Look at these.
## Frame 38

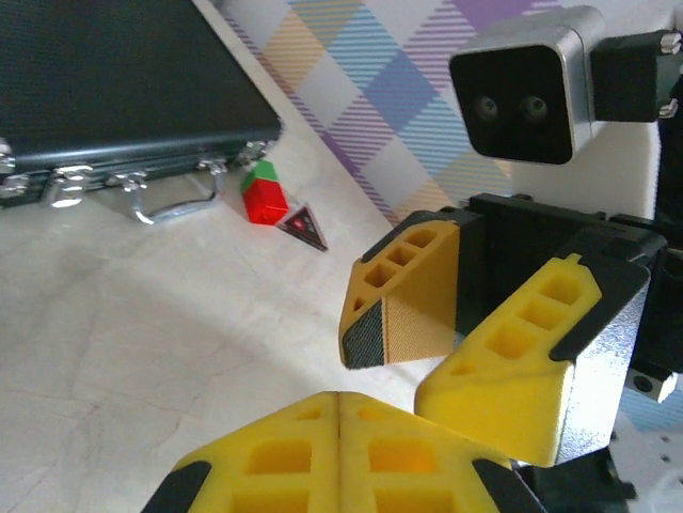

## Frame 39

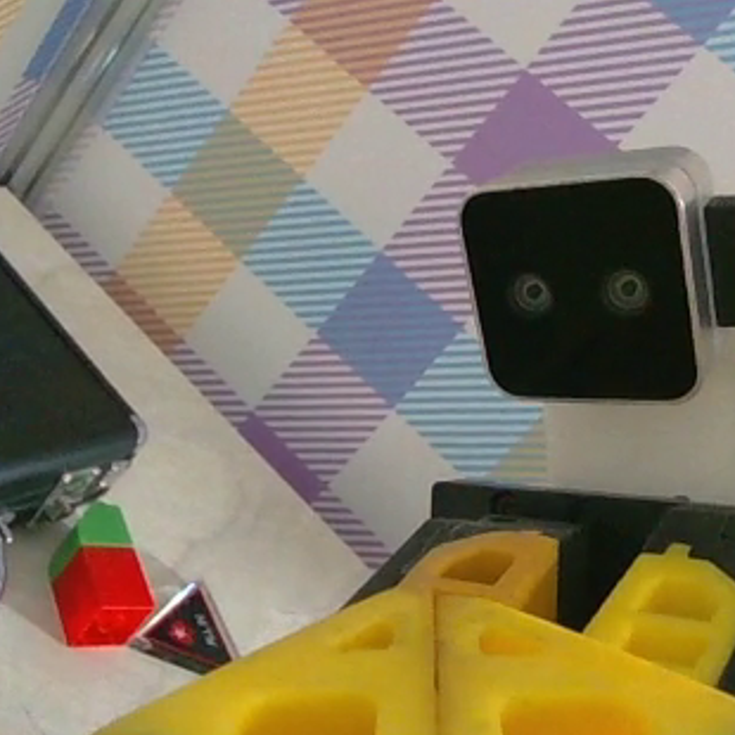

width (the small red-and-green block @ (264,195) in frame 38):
0.04 m
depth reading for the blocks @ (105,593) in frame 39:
0.46 m
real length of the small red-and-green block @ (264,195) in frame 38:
0.07 m
